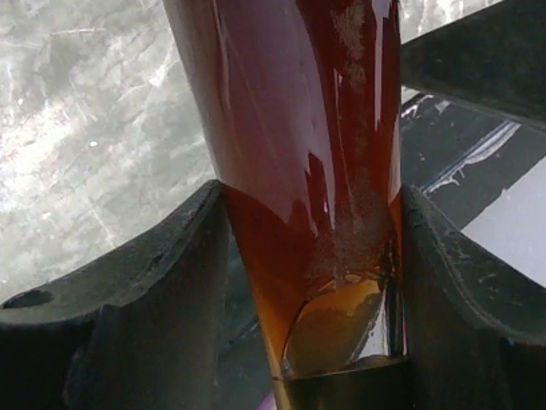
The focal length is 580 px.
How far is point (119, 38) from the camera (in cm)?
25.6
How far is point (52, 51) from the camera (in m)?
0.241
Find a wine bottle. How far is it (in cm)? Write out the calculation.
Position in the image: (295, 31)
Edge pixels: (193, 92), (397, 63)
Apparent size = sqrt((397 - 193)^2 + (92 - 63)^2) = 206 px
Real size ≈ 4.8 cm
Depth = focal length * real size / apparent size = 580 * 4.8 / 206 = 13.5 cm
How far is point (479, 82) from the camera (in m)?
0.168
